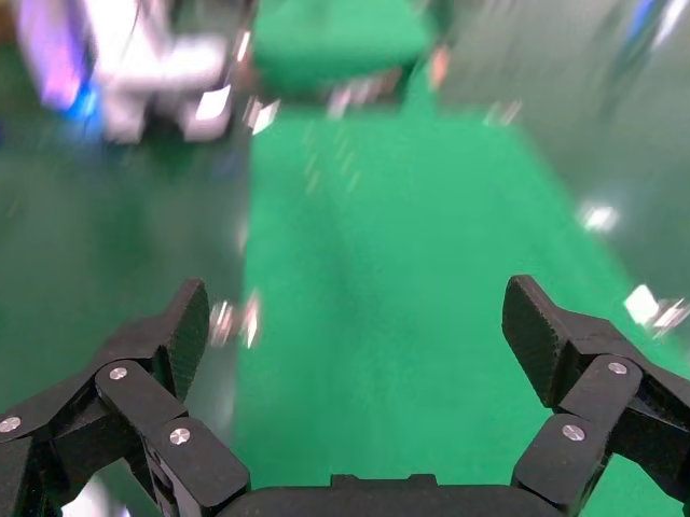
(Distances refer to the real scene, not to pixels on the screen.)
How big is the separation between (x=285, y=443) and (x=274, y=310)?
18.1 cm

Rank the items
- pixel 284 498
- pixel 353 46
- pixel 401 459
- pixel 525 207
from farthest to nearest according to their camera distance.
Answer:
pixel 353 46
pixel 525 207
pixel 401 459
pixel 284 498

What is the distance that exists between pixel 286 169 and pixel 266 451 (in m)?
0.523

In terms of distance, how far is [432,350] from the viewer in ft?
1.992

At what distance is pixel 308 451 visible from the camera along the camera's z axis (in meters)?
0.509

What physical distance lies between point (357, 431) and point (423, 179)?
499mm

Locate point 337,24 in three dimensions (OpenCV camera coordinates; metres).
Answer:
(-0.022, -0.697, 1.400)

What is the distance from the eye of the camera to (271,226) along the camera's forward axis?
2.476ft

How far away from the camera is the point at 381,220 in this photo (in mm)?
782

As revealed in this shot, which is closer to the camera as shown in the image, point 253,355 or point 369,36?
point 253,355

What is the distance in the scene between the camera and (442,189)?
85.1 centimetres

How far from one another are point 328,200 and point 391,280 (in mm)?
204

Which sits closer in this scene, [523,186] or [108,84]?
[523,186]

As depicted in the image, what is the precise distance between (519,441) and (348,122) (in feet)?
2.331

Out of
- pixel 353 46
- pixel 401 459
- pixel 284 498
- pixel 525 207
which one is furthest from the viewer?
pixel 353 46

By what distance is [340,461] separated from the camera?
0.504m

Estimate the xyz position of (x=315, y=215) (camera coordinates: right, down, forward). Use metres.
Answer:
(-0.050, -0.070, 0.778)

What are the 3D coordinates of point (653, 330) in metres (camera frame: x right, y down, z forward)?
(0.419, 0.098, 0.648)

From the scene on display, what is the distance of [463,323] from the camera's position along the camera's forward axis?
63.9 cm

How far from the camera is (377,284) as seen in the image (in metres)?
0.680

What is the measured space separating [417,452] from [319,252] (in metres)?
0.323

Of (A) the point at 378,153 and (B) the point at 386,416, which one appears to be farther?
(A) the point at 378,153

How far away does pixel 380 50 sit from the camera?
1.320 metres
